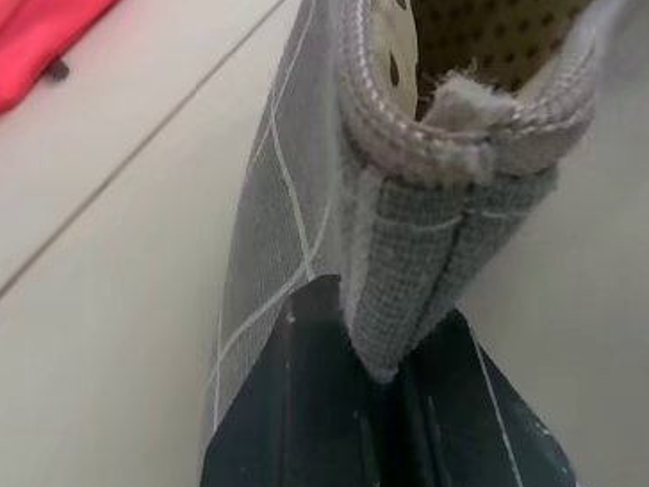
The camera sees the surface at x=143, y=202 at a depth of 0.268 meters.
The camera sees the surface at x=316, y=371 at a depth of 0.067 meters.
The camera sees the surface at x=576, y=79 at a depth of 0.063 meters.
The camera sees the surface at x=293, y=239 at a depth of 0.129 meters.
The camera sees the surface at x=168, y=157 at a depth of 0.288 meters.
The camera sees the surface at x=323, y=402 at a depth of 0.064 meters.
